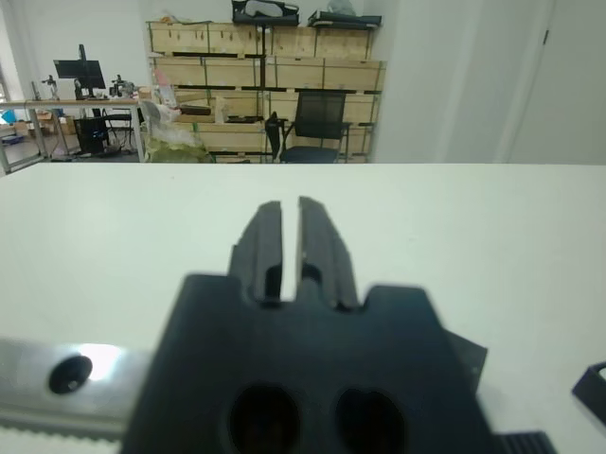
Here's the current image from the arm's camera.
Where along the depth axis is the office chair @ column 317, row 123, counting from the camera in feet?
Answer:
8.0 feet, roughly.
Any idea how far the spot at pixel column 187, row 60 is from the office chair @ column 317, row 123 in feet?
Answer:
Estimated: 4.2 feet.
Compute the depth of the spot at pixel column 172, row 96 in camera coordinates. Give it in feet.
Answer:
7.9 feet, roughly.
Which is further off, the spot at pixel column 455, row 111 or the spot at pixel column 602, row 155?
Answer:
Farther: the spot at pixel column 455, row 111
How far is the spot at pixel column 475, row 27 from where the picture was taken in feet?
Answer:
Close to 7.3 feet.
